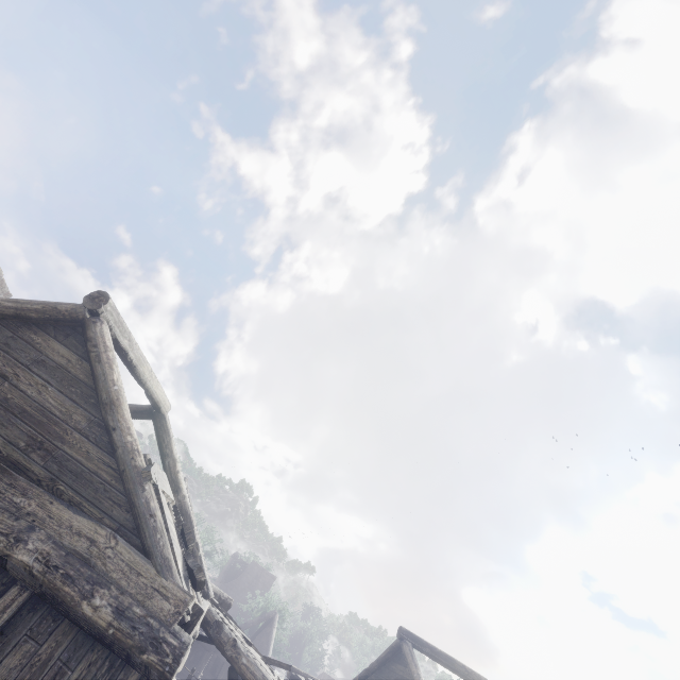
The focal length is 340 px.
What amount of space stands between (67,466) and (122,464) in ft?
2.50

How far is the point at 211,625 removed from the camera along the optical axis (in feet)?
26.5

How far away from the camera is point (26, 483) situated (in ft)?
15.8

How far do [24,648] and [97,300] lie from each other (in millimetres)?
4960

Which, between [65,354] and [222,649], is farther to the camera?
[222,649]

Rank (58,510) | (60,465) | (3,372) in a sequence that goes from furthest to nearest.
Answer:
(3,372), (60,465), (58,510)

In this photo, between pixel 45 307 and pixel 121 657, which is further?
pixel 45 307

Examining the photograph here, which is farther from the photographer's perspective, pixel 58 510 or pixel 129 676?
pixel 58 510

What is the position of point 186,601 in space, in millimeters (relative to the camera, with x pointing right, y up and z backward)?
(-2081, -3551, -4609)

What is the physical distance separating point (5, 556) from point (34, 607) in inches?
28.1

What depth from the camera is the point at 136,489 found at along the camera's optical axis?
16.7 ft

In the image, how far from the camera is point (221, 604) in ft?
38.4

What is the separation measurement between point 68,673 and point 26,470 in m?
2.64

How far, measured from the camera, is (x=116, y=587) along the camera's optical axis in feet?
14.5

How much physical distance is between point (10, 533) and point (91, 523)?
85 cm

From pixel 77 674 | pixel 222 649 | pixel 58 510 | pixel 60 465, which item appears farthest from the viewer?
pixel 222 649

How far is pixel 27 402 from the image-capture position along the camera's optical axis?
17.7 ft

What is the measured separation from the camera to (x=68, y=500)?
16.0 ft

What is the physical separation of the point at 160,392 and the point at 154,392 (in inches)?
11.2

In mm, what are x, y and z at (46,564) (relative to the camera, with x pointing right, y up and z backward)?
(-3676, -2812, -4254)

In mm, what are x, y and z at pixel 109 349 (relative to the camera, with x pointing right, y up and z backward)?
(-4104, -161, -6066)

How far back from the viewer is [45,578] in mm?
4184

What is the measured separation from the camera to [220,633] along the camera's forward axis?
8.00 meters
